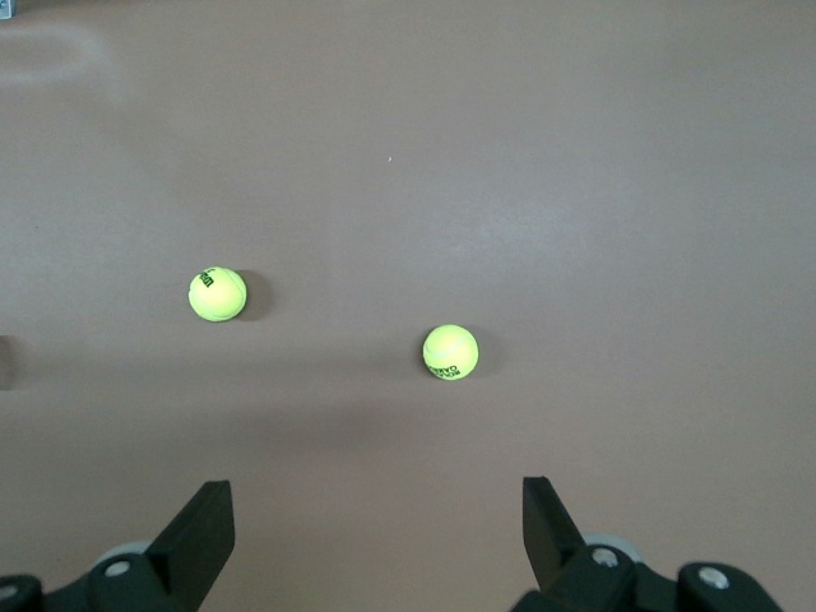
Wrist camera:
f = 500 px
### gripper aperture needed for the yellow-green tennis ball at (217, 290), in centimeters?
Around 6.5 cm, I'd say.

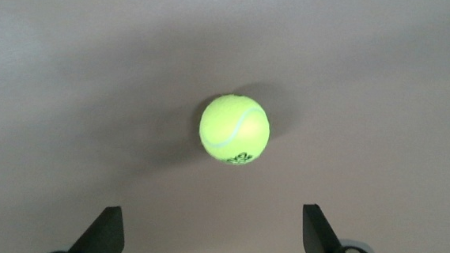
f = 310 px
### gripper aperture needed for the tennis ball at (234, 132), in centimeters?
Around 6.8 cm, I'd say.

